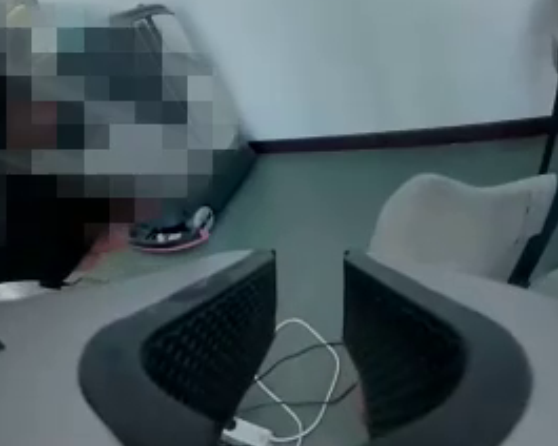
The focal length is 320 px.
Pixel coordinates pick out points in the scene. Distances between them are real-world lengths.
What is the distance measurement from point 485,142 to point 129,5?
2.19 metres

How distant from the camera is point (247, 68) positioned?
1.57 m

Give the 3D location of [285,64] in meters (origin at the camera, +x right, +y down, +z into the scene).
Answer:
(0.023, -0.789, 1.465)

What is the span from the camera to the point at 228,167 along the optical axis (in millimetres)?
1695

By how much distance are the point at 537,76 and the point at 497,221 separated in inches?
47.09

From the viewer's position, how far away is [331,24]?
121.7cm

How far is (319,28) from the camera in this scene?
125.7cm

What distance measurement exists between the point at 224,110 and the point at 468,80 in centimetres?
127.6

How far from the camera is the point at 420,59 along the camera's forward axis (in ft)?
3.92

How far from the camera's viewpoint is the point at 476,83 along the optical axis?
3.854 ft

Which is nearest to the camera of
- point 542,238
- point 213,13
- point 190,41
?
point 542,238

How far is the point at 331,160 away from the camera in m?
1.70

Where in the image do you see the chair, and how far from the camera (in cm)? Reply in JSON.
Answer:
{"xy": [491, 215], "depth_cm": 39.7}

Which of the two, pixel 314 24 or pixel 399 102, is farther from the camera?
pixel 399 102

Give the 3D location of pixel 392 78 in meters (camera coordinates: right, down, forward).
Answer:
(0.537, -0.646, 1.315)

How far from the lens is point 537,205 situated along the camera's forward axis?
413 mm

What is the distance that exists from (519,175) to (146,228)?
170.3 centimetres

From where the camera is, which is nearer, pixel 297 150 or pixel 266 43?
pixel 266 43
